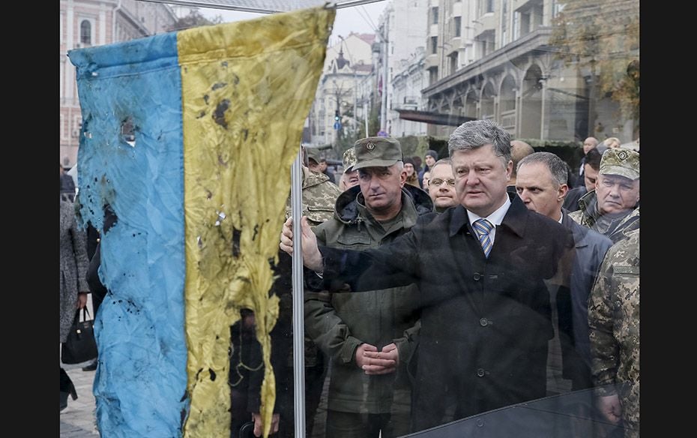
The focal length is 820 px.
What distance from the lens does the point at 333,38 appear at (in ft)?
8.51

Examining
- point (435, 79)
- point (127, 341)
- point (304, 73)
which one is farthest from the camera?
point (435, 79)

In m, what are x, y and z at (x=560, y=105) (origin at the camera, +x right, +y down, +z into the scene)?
(1.06, -0.57, 4.11)

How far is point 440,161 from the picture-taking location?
12.7 ft

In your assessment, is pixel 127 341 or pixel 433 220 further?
pixel 433 220

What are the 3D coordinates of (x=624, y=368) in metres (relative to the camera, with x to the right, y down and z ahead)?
(0.96, 0.52, 2.84)

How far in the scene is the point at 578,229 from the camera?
3004 millimetres

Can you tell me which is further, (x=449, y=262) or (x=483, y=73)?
(x=483, y=73)

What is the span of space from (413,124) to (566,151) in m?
1.09

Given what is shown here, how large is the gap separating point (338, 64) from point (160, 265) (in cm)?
97

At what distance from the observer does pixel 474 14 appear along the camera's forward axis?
3.45 m

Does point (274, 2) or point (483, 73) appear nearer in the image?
point (274, 2)

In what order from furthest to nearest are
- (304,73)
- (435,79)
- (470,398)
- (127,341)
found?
(435,79)
(470,398)
(127,341)
(304,73)

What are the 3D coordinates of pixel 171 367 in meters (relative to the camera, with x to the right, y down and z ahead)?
(-0.48, 0.40, 2.23)

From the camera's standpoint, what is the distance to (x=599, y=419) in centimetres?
282

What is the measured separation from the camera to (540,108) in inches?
160

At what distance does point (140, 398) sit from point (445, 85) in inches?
73.6

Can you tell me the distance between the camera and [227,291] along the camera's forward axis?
6.91ft

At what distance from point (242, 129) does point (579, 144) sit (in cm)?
263

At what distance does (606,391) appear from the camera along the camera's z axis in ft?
9.34

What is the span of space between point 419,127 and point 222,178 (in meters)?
1.55

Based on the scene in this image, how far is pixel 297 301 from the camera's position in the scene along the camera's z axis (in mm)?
2254

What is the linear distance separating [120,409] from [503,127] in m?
1.76
